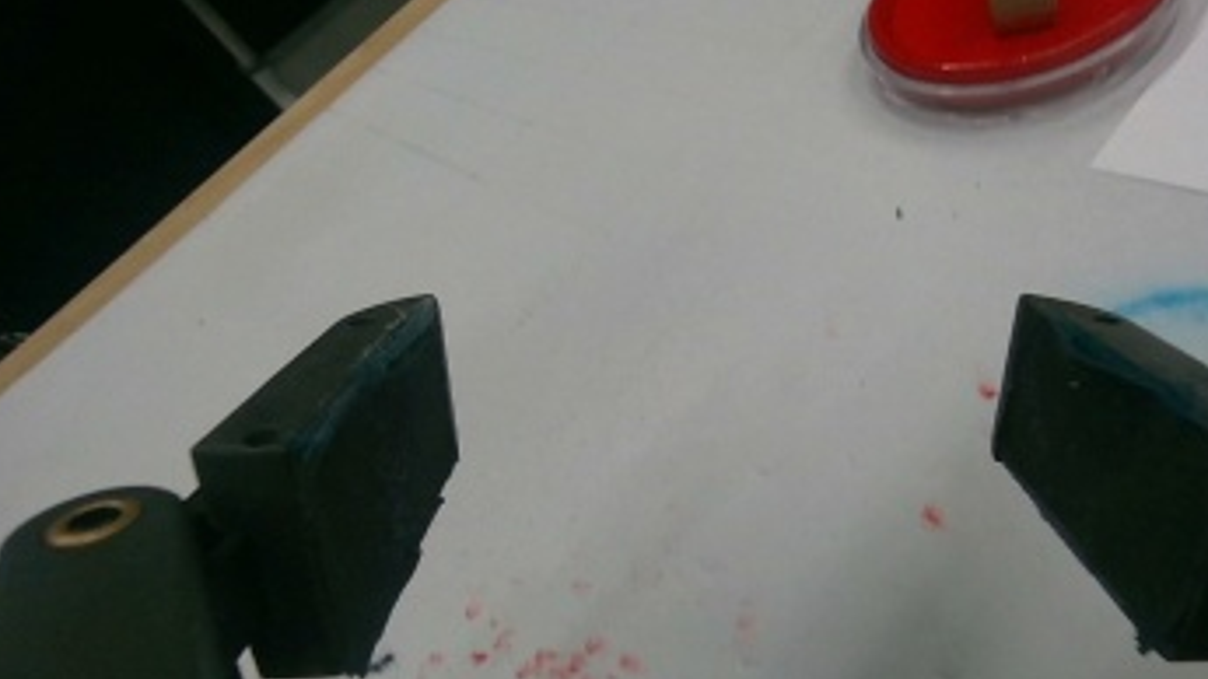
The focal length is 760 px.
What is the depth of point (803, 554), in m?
0.149
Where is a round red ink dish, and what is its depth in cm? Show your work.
Pixel: (957, 68)
Endpoints: (863, 42), (1157, 42)
Size in the image = 1157 − 863 = 294 px
True size ≈ 7.1 cm
Distance from the camera = focal length × true size / size in the image = 760 × 7.1 / 294 = 18.4 cm
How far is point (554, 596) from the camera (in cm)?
16.6
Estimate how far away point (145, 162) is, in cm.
140.7
